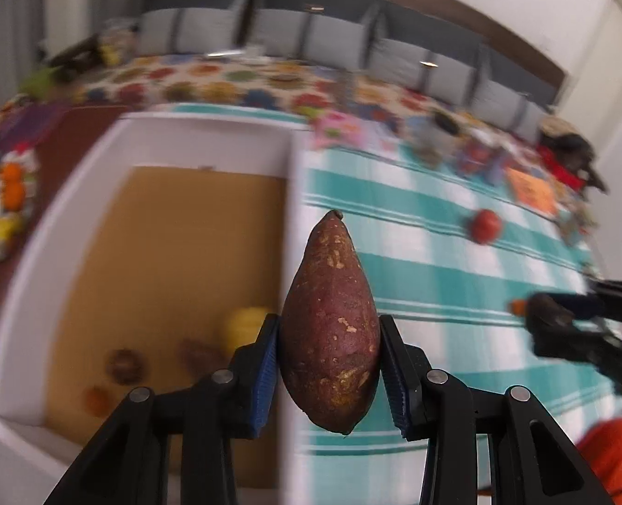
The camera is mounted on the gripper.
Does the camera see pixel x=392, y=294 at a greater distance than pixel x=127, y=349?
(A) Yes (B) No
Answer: A
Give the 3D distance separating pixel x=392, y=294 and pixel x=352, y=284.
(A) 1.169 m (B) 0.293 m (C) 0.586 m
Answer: B
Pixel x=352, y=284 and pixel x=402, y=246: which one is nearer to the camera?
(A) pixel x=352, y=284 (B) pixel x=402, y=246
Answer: A
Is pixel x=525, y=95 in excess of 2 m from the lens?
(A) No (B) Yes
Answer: A
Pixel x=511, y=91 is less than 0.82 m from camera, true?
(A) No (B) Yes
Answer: A
